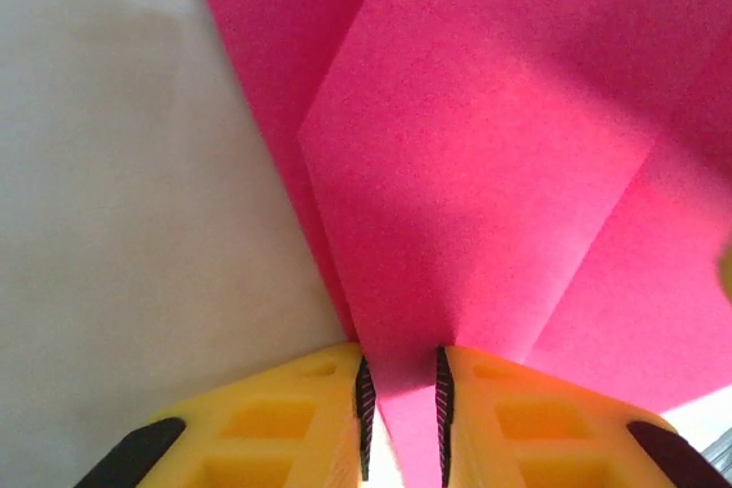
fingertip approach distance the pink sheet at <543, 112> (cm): 1
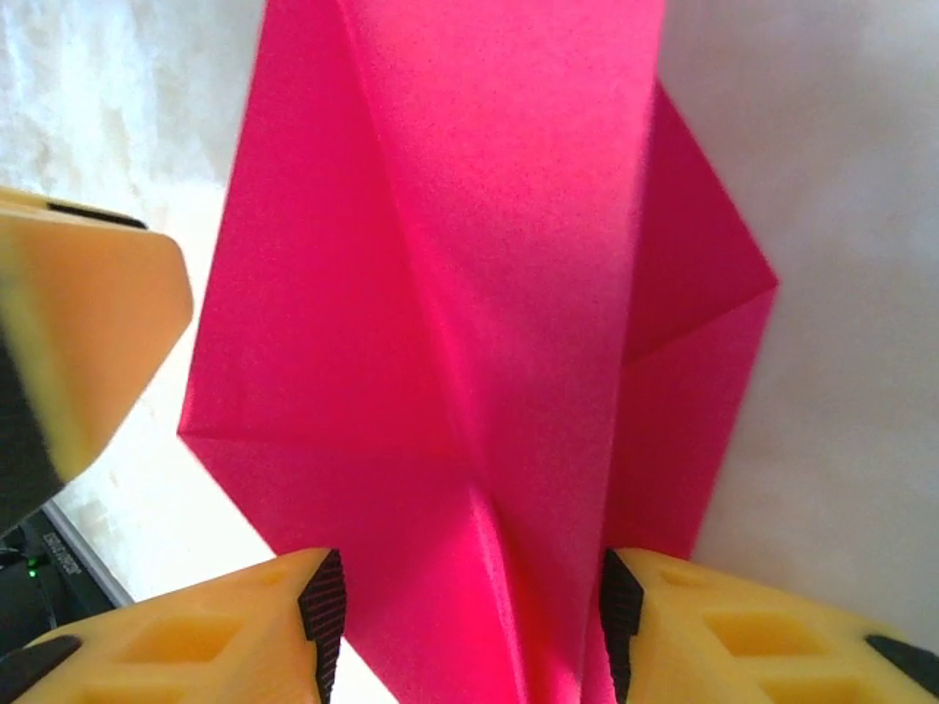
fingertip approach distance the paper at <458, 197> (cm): 4
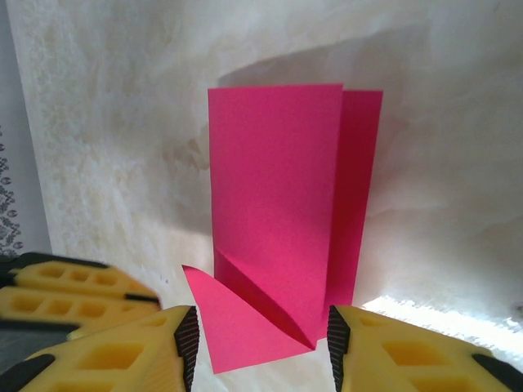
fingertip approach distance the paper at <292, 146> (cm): 5
